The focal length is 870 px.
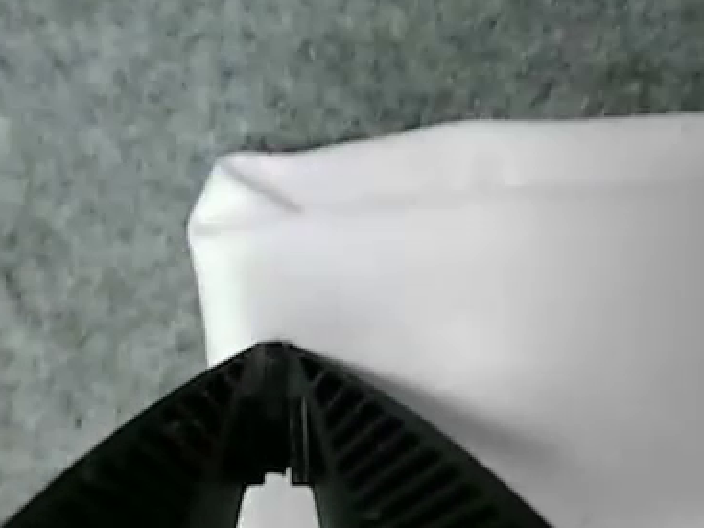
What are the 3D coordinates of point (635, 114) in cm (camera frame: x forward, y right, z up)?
(11.9, 3.8, 2.0)

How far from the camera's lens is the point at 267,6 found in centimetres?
11.0

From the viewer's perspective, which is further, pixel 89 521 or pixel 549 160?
pixel 549 160

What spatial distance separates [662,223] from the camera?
119 millimetres

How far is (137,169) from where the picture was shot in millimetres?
120

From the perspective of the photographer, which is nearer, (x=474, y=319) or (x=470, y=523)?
(x=470, y=523)

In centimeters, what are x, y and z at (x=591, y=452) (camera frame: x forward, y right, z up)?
(12.8, 3.4, -2.7)

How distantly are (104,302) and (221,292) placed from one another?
19mm

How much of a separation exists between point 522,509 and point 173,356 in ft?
0.20

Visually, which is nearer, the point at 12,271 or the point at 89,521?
the point at 89,521

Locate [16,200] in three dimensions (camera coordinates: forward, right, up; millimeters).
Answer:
(121, -47, 9)

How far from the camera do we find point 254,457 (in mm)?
117

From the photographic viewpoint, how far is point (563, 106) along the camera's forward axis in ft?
0.39

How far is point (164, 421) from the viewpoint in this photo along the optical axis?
4.30 inches

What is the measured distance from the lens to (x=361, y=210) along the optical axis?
0.12 metres

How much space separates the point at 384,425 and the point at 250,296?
27 millimetres

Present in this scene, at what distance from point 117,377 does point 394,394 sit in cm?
4.3

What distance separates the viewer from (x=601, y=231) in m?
0.12

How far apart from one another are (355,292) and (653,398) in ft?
0.15

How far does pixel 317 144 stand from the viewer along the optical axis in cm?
11.9

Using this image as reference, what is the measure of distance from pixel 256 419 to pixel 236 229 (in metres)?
0.03
